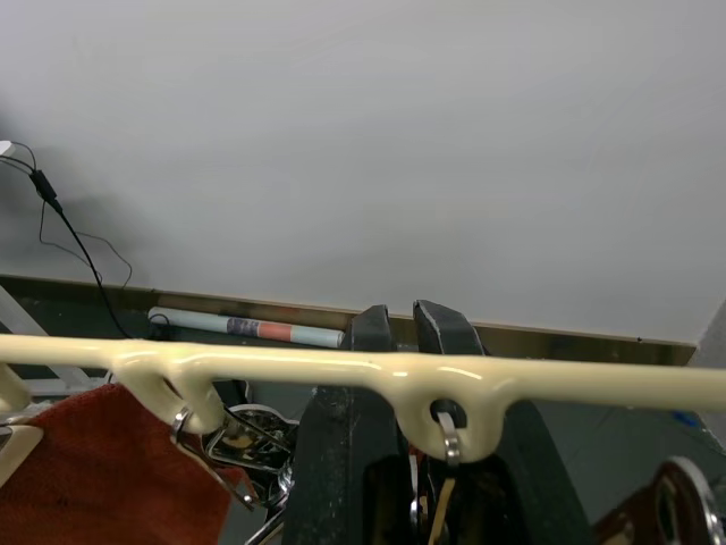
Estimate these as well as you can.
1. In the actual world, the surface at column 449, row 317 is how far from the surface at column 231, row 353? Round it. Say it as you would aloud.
four centimetres
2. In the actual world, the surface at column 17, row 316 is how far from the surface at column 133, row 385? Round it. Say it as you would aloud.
one hundred eleven centimetres
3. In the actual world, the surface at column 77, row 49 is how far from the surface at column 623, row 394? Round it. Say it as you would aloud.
one hundred five centimetres
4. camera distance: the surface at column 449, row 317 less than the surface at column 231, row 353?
nope
